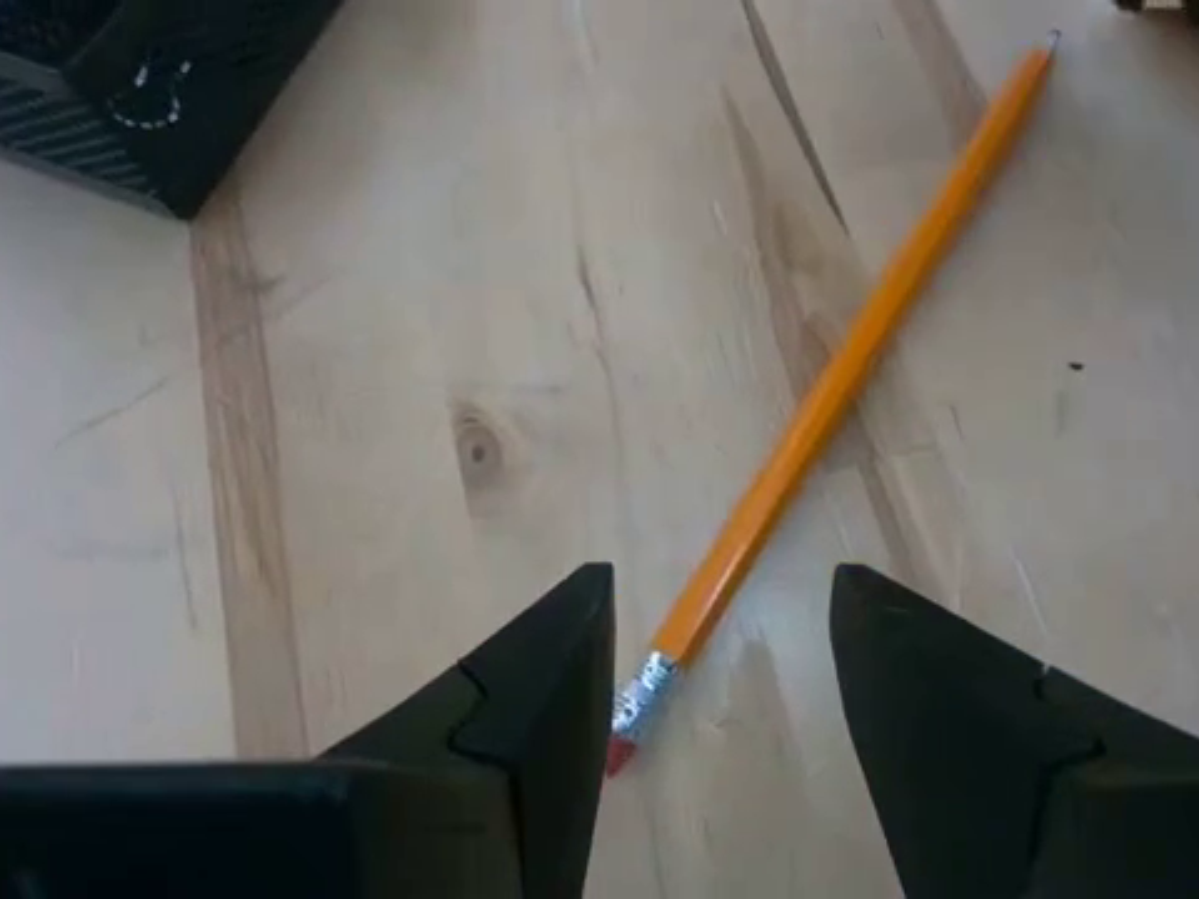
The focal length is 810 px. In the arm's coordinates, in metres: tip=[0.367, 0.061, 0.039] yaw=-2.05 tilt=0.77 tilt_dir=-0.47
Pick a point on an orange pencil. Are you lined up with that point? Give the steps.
Orange pencil: at (733, 553)
Spot straight below the gripper: (716, 643)
Error right in the picture ≈ 0.003 m
Error up in the picture ≈ 0.015 m
Picture right, in the arm's axes = (cos(yaw), sin(yaw)) = (cos(-2.05), sin(-2.05)) = (-0.461, -0.887)
Picture up, in the arm's axes = (-sin(yaw), cos(yaw)) = (0.887, -0.461)
Move = error right * picture right + error up * picture up = 0.003 * (-0.461, -0.887) + 0.015 * (0.887, -0.461) = (0.012, -0.010) m
Goal = tip + move = (0.367, 0.061) + (0.012, -0.010) = (0.379, 0.051) m
Length of the move = sqrt(0.012^2 + (-0.010)^2) = 0.016 m
Lined up (within 0.02 m)? 0.016 < 0.02, so yes
